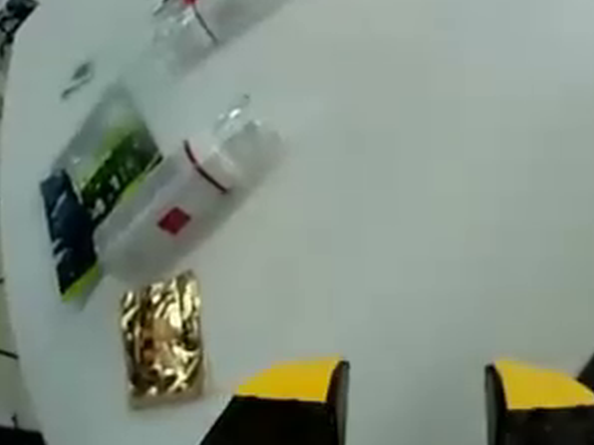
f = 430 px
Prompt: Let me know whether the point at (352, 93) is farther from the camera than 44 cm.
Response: nope

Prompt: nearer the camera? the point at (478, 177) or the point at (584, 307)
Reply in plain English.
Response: When the point at (478, 177) and the point at (584, 307) are compared by distance to the camera, the closer is the point at (584, 307).

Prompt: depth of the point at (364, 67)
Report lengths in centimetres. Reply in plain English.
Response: The estimated depth of the point at (364, 67) from the camera is 21.2 cm.

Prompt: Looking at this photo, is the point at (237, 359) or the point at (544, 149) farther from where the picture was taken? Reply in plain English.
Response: In terms of distance to the camera, between the point at (237, 359) and the point at (544, 149) the larger belongs to the point at (237, 359).

